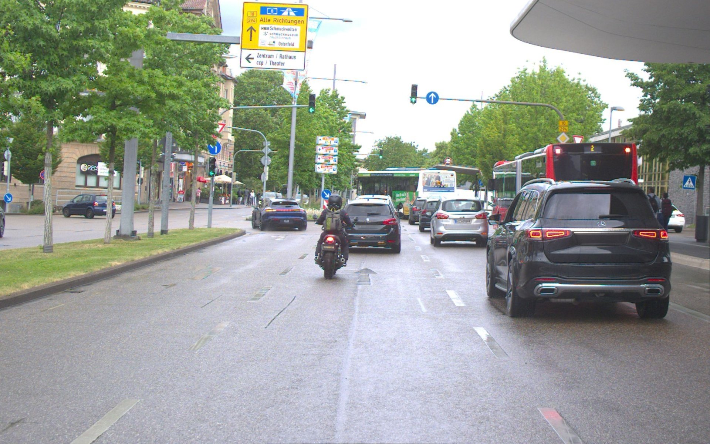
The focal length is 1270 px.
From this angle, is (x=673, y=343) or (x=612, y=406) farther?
(x=673, y=343)

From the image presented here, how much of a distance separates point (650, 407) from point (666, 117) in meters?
62.2

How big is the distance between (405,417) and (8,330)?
6629 mm

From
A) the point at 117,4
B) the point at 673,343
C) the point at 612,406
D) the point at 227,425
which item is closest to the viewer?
the point at 227,425

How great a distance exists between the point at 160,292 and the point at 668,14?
2400 cm

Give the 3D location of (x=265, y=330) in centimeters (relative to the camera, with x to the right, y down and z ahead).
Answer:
(-100, 128, 1457)

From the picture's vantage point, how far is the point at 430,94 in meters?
55.6

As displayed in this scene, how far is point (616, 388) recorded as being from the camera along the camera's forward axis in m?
10.6

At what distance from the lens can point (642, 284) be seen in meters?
15.3

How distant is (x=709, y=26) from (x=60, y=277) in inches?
1054

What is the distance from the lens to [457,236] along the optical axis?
3845 centimetres

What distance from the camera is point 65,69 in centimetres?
2767

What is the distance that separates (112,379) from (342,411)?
2363 mm

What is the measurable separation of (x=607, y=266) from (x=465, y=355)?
3.30m

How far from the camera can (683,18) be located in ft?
129

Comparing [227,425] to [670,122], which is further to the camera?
[670,122]

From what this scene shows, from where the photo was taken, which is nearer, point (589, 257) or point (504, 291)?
point (589, 257)

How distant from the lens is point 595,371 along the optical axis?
11.6 m

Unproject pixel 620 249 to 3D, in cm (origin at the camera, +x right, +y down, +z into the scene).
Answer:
(324, 39, 1536)

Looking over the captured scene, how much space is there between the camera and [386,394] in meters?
9.97

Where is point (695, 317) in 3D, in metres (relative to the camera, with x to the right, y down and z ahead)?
(4.59, 1.33, 16.99)

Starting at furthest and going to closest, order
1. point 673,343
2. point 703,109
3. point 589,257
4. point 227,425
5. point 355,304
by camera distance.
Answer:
point 703,109 > point 355,304 > point 589,257 > point 673,343 > point 227,425

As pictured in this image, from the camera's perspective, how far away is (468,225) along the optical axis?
38491 millimetres
